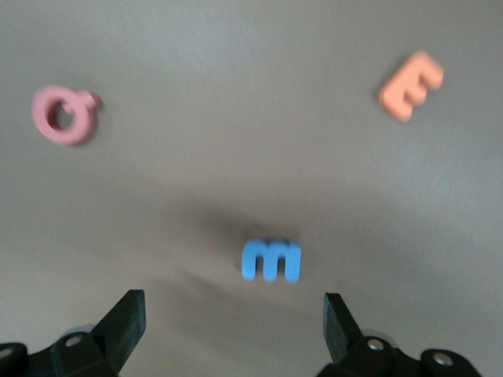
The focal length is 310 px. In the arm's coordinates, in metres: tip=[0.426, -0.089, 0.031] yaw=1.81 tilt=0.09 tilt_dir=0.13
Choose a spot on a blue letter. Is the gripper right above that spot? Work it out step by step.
Blue letter: pixel (271, 260)
Spot straight below the gripper: (239, 274)
Offset right in the image ≈ 0.021 m
Offset up in the image ≈ 0.012 m
Image right, in the arm's axes = (cos(yaw), sin(yaw)) = (cos(1.81), sin(1.81)) = (-0.237, 0.972)
Image up, in the arm's axes = (-sin(yaw), cos(yaw)) = (-0.972, -0.237)
Move = offset right × image right + offset up × image up = 0.021 × (-0.237, 0.972) + 0.012 × (-0.972, -0.237) = (-0.017, 0.018) m
New position = tip + move = (0.426, -0.089) + (-0.017, 0.018) = (0.409, -0.071) m
Distance to move = √((-0.017)² + 0.018²) = 0.025 m
Lined up (within 0.02 m)? 0.025 ≥ 0.02, so no
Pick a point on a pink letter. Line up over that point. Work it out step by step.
Pink letter: pixel (64, 115)
Spot straight below the gripper: (239, 274)
Offset right in the image ≈ -0.103 m
Offset up in the image ≈ 0.105 m
Image right, in the arm's axes = (cos(yaw), sin(yaw)) = (cos(1.81), sin(1.81)) = (-0.237, 0.972)
Image up, in the arm's axes = (-sin(yaw), cos(yaw)) = (-0.972, -0.237)
Move = offset right × image right + offset up × image up = -0.103 × (-0.237, 0.972) + 0.105 × (-0.972, -0.237) = (-0.078, -0.125) m
New position = tip + move = (0.426, -0.089) + (-0.078, -0.125) = (0.348, -0.214) m
Distance to move = √((-0.078)² + (-0.125)²) = 0.147 m
Lined up already (within 0.02 m)? 0.147 ≥ 0.02, so no
